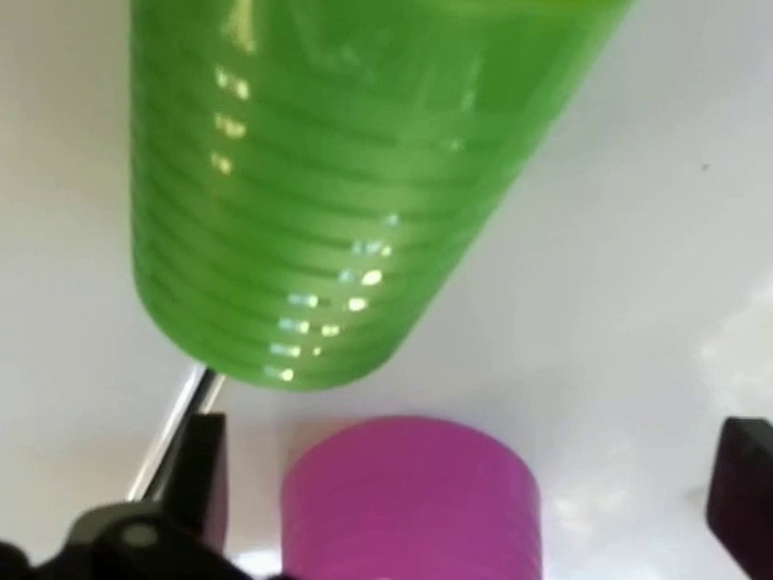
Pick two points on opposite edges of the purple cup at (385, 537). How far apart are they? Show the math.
Real span ≈ 6.9 cm
Edges: (281, 537), (540, 537)
Apparent span = 540 − 281 = 259 px
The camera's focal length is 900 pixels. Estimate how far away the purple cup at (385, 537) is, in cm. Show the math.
Distance = focal length × real span / apparent span = 900 × 6.9 / 259 = 24.0 cm
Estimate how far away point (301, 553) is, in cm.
23.2
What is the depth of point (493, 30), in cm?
10.7
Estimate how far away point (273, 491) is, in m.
0.273
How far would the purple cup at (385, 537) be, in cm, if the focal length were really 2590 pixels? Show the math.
Distance = focal length × real span / apparent span = 2590 × 6.9 / 259 = 69.0 cm
